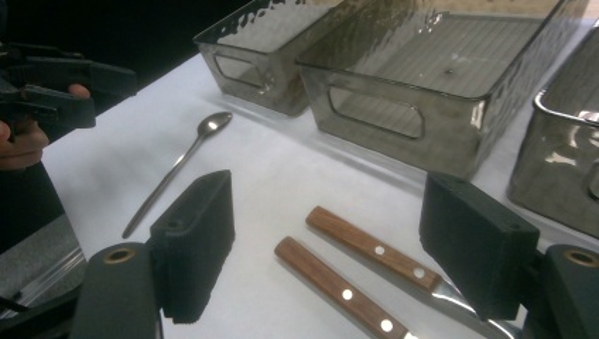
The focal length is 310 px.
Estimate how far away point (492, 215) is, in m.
0.070
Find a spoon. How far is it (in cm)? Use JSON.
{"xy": [212, 123], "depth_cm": 36.7}
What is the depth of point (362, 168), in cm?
26.0
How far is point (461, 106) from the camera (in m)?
0.176
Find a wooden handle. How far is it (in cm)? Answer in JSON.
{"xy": [291, 252], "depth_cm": 21.2}
